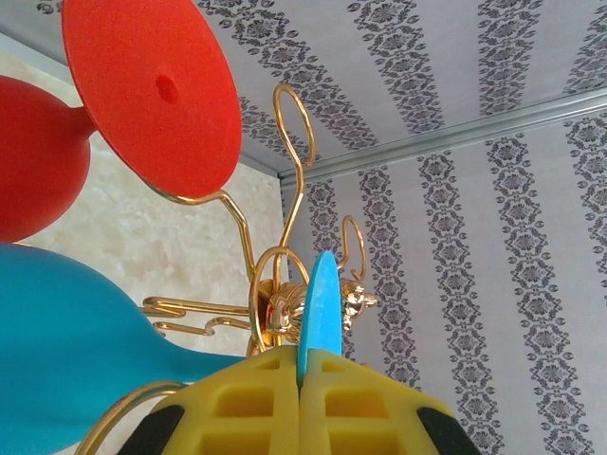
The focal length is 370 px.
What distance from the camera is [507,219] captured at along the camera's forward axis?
717 millimetres

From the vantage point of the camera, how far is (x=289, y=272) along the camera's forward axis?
0.849m

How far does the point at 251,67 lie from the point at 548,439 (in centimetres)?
79.3

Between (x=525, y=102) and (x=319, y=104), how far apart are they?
393 millimetres

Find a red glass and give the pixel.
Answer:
(153,85)

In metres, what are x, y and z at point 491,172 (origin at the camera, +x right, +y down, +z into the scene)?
(0.387, -0.117, 0.737)

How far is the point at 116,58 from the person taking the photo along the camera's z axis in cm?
10.2

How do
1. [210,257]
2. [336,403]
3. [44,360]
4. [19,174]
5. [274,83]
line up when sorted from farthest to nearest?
[210,257]
[274,83]
[19,174]
[44,360]
[336,403]

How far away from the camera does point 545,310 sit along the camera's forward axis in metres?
0.674

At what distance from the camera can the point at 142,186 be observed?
0.500 metres

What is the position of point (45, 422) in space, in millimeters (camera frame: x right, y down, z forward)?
(-74, 56, 108)

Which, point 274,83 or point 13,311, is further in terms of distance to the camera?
point 274,83

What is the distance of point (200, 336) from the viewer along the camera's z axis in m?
0.551

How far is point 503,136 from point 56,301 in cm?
81.4

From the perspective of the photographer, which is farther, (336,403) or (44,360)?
(44,360)

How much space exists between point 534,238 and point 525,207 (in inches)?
2.41

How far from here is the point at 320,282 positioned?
110mm

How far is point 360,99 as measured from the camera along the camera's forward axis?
618 mm
